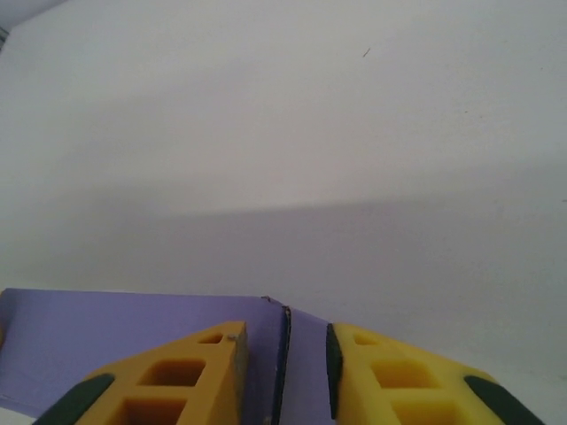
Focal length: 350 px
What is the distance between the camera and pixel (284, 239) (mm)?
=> Around 227 millimeters.
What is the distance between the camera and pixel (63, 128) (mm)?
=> Around 417 millimeters.
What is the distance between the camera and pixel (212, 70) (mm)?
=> Around 327 millimeters.
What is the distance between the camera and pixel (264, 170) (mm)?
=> Around 256 millimeters.
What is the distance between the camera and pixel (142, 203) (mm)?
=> Around 302 millimeters.
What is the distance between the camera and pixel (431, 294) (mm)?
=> Around 178 millimeters.
